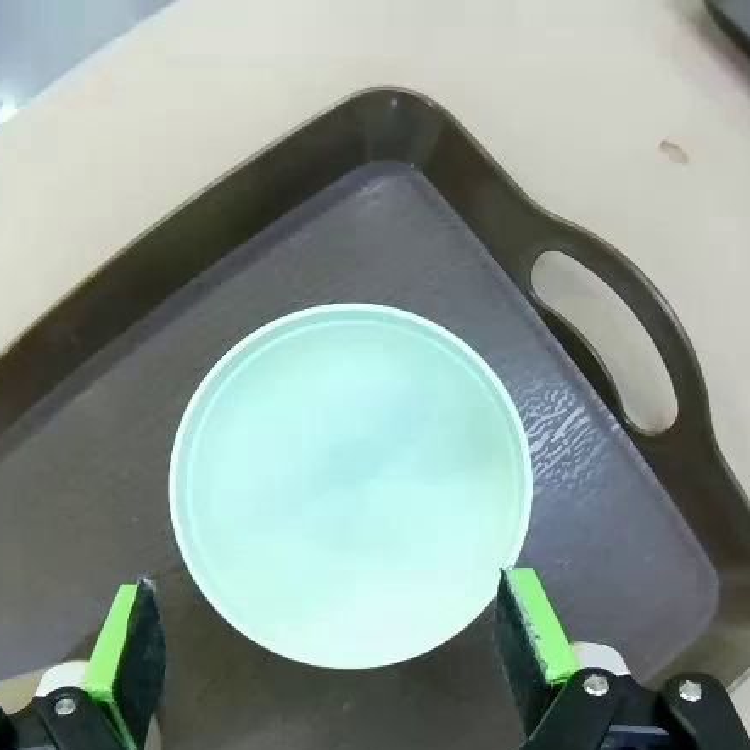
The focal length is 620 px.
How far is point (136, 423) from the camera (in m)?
0.251
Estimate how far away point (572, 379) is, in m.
0.240
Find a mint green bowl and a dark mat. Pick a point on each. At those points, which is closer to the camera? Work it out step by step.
Mint green bowl: pixel (352, 484), depth ≈ 19.6 cm
Dark mat: pixel (46, 492), depth ≈ 25.0 cm
Depths: 19.6 < 25.0
Closer: mint green bowl
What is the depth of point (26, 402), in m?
0.253
